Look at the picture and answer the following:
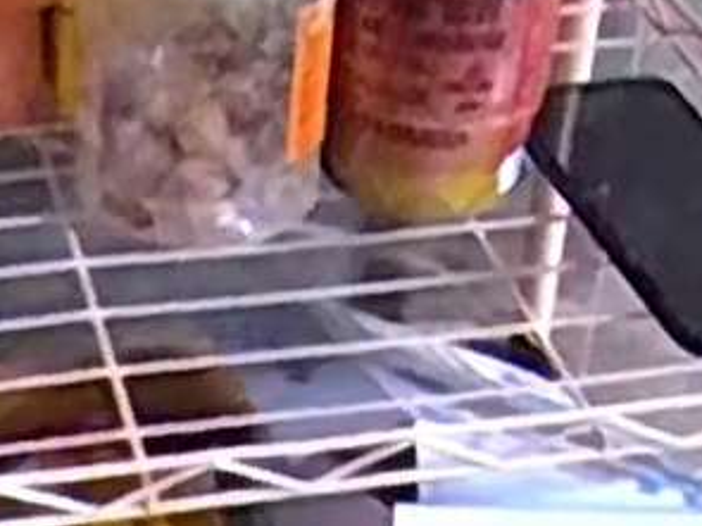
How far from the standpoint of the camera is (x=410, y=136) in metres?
0.661

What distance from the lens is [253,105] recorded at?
24.95 inches

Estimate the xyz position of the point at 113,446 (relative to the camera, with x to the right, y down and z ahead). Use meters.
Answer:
(-0.071, 0.055, 0.567)

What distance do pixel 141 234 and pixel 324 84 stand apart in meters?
0.081

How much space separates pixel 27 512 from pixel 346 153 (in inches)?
8.09

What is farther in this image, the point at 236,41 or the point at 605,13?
the point at 605,13

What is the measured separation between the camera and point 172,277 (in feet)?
2.174

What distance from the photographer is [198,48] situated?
0.626 metres

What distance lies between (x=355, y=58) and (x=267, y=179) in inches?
2.08

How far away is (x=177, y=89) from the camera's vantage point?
633 millimetres

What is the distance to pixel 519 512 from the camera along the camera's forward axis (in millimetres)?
610

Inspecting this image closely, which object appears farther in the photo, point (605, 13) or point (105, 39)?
point (605, 13)

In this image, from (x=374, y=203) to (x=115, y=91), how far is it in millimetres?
108

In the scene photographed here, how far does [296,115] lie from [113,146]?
0.063 meters

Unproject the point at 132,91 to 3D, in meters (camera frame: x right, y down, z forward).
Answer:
(-0.073, -0.057, 0.637)

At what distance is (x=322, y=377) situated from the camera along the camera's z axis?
677 mm

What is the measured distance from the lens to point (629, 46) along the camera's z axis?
0.883m

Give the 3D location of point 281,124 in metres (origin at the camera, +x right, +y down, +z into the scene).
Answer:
(-0.023, -0.046, 0.636)

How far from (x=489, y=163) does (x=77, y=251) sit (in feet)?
0.488

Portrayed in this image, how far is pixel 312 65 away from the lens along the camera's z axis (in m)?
0.642

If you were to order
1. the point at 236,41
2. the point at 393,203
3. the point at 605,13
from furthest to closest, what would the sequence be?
1. the point at 605,13
2. the point at 393,203
3. the point at 236,41

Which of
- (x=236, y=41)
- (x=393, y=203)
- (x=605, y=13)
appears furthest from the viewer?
(x=605, y=13)
